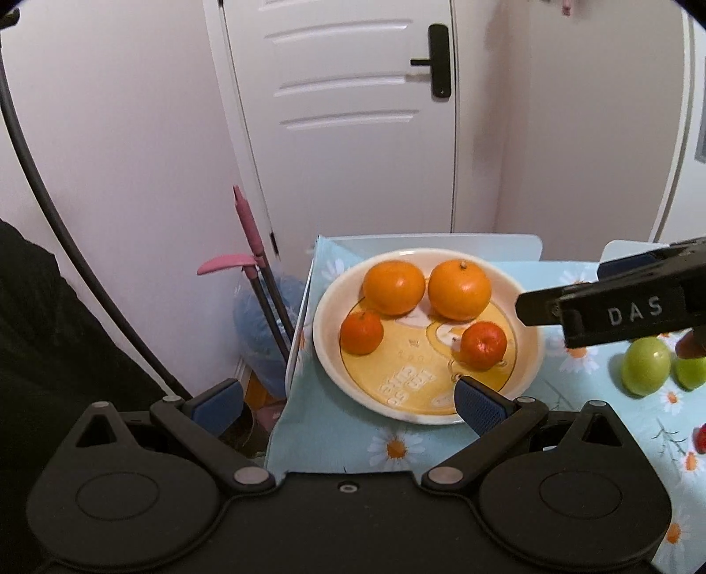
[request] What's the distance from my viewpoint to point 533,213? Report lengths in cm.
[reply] 89.6 cm
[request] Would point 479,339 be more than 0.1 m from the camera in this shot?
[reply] Yes
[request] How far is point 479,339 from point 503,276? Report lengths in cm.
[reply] 8.9 cm
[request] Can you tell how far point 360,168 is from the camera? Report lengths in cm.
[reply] 115.2 cm
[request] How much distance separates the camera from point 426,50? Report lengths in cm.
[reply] 82.0 cm
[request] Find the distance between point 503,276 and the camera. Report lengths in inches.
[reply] 11.9 in
